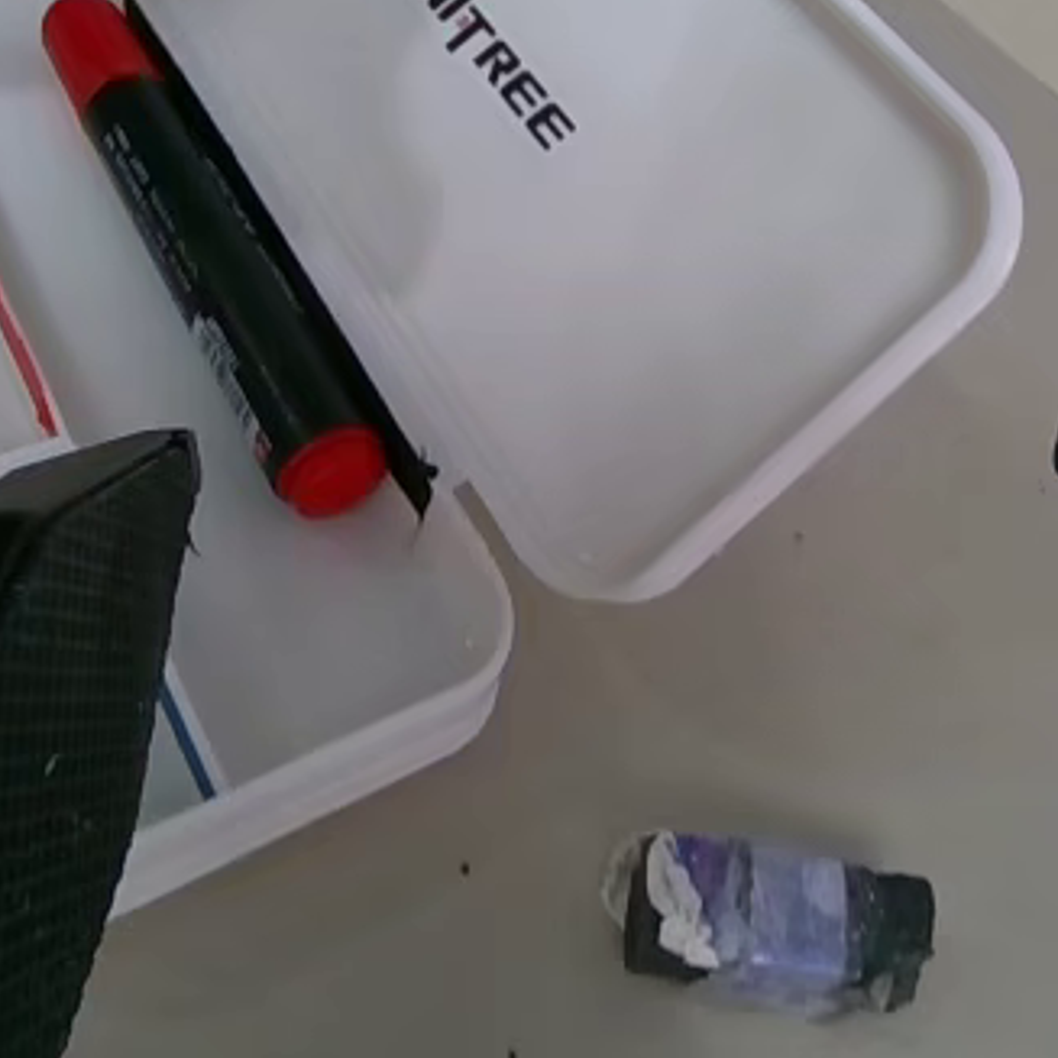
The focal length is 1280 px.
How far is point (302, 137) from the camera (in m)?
0.217
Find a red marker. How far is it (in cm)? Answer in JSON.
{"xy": [312, 441], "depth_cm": 18.4}
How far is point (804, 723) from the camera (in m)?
0.194
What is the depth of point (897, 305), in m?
0.155
